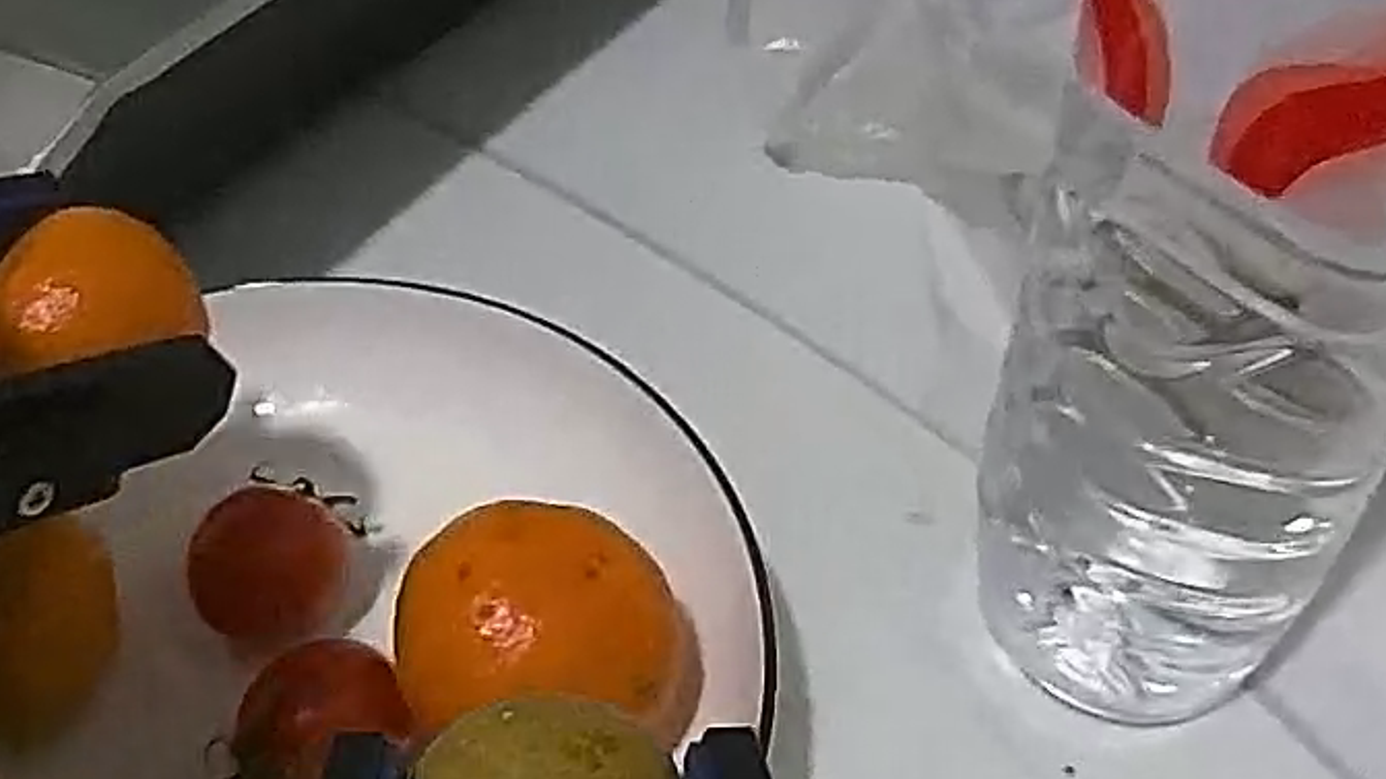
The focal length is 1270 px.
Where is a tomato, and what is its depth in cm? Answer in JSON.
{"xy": [265, 565], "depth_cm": 21.0}
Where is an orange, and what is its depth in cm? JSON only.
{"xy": [93, 277], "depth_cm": 17.8}
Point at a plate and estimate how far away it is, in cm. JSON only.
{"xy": [403, 397], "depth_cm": 25.0}
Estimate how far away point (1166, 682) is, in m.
0.196
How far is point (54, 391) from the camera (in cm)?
15.6
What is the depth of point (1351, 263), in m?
0.130
